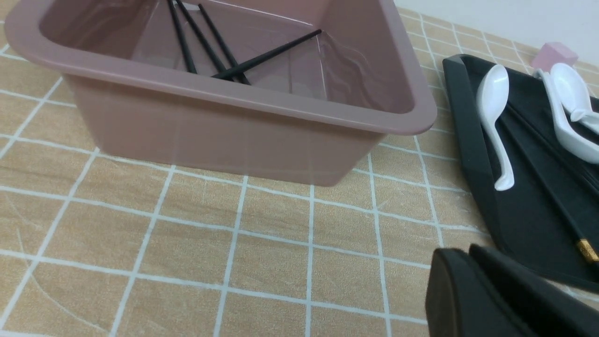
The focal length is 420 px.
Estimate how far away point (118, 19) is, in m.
0.317
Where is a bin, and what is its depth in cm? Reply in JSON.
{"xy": [234, 98], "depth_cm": 20.3}
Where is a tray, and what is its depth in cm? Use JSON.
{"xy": [468, 141], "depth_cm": 34.3}
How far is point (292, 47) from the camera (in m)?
0.425
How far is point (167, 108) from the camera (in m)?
0.224
